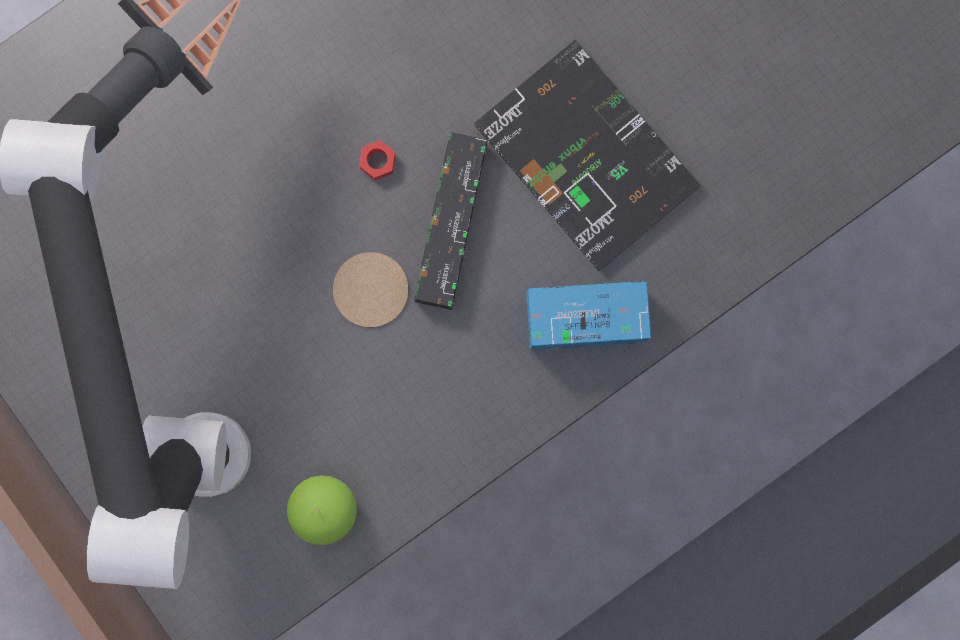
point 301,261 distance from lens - 6.2 feet.
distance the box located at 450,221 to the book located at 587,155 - 0.6 feet.
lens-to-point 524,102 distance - 6.2 feet.
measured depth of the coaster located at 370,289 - 6.2 feet.
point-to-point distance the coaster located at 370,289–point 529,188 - 0.7 feet.
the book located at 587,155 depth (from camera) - 6.2 feet.
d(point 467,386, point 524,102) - 1.1 feet.
